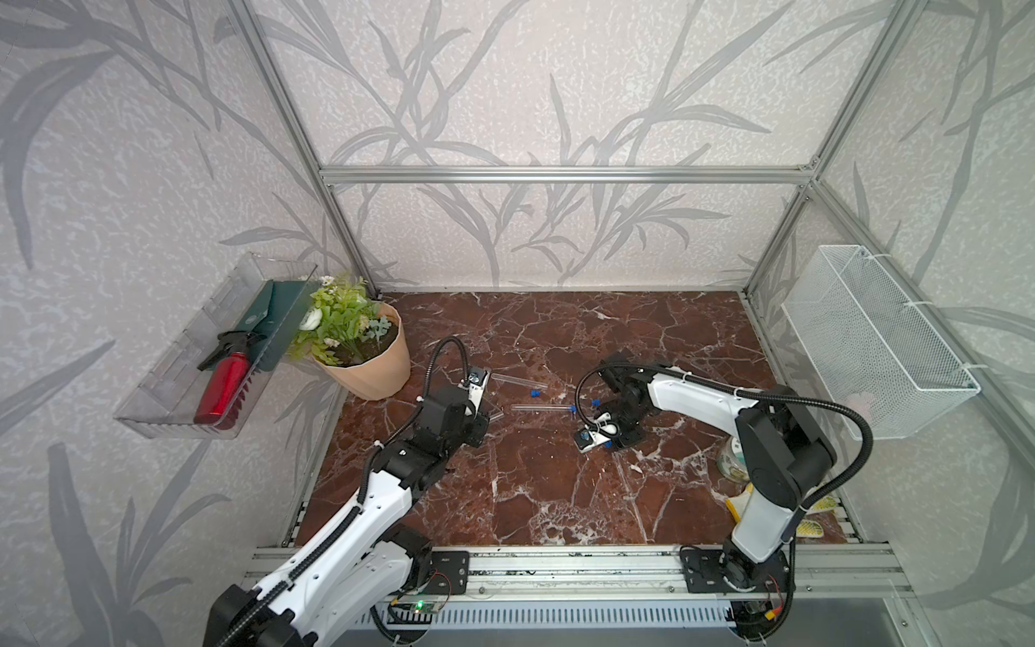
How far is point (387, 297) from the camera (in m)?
1.22
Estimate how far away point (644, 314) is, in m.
1.18
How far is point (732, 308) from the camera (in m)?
1.20
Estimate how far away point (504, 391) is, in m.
1.01
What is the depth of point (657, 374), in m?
0.67
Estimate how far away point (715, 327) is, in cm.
113.9
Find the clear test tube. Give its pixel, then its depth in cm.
(525, 407), 97.2 cm
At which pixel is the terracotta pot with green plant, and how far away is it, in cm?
(360, 344), 95.3 cm
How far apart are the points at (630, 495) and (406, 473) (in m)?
0.50
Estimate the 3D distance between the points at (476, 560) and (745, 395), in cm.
59.6
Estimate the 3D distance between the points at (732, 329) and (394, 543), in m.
0.99
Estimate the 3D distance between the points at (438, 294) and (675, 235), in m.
0.72
